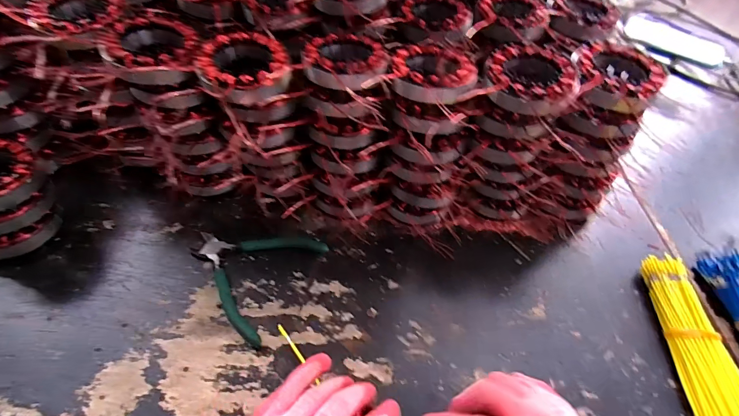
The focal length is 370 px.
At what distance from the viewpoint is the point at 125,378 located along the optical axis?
333mm

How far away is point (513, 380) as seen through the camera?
0.290 meters

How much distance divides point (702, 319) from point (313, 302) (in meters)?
0.405

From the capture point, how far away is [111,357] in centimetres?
34.6

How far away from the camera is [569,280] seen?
430mm

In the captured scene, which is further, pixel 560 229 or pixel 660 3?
pixel 660 3

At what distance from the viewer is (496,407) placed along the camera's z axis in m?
0.270

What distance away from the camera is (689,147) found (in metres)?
0.625

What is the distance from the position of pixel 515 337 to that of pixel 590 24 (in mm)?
380

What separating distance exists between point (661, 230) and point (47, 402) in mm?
691

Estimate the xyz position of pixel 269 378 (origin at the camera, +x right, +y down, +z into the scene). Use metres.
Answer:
(-0.093, 0.157, 0.341)

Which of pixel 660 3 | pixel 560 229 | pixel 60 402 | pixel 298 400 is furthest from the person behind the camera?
pixel 660 3

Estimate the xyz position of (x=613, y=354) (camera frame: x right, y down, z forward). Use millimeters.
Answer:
(248, 149, 375)

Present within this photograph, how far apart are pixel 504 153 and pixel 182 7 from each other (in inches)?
16.30

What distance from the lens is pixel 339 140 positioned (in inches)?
15.72

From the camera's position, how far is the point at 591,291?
42.1 centimetres

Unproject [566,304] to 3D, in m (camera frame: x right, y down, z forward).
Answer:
(0.218, 0.107, 0.411)

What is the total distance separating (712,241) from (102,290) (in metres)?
0.719

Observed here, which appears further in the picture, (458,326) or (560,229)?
(560,229)

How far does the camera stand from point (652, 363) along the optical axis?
373 millimetres

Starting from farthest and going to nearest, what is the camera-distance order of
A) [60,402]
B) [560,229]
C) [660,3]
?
1. [660,3]
2. [560,229]
3. [60,402]

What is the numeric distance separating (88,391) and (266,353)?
15.1cm

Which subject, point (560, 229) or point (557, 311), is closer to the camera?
point (557, 311)
